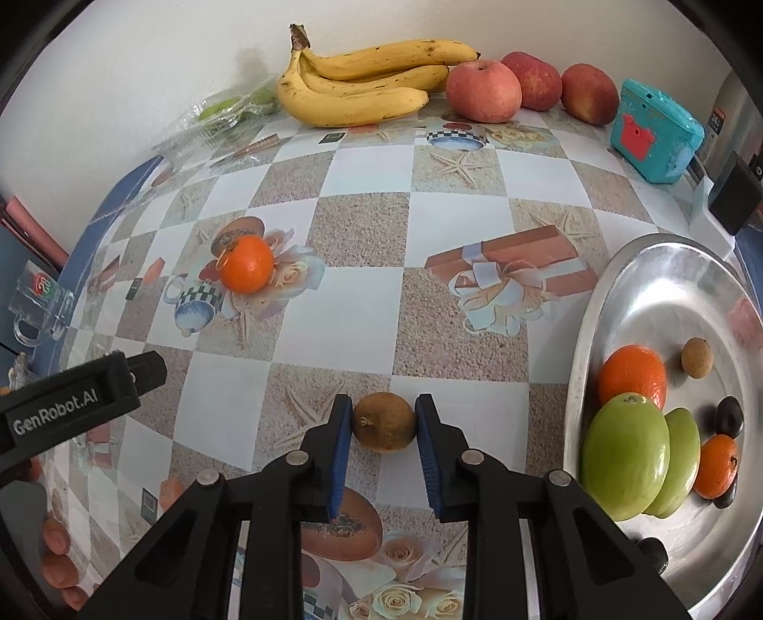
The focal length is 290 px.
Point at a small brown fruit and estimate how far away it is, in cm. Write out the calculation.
Location: (384, 428)
Endpoints: (383, 391), (383, 453)
Span in the image = 453 - 391 = 62 px
Physical span ≈ 2.5 cm
Depth = focal length · physical span / span in the image = 290 · 2.5 / 62 = 11.7 cm
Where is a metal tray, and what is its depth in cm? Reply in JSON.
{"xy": [592, 329], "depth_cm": 9.7}
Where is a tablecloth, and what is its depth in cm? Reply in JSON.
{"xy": [362, 267], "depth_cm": 16.6}
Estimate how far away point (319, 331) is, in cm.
15.5
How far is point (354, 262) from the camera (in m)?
0.169
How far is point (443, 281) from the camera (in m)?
0.153
